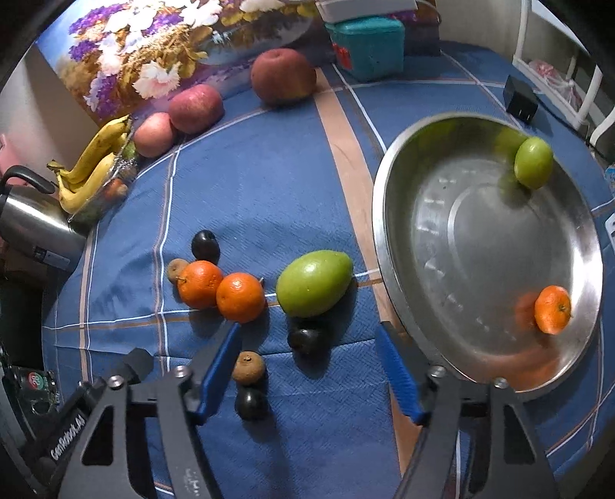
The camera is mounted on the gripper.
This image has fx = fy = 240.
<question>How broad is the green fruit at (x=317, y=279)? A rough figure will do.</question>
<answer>Around 4 centimeters across.</answer>
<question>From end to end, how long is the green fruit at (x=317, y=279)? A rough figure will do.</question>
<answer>Roughly 5 centimeters.</answer>
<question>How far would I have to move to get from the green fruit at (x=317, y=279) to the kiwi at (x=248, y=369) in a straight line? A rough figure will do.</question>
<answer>Just about 8 centimeters.</answer>
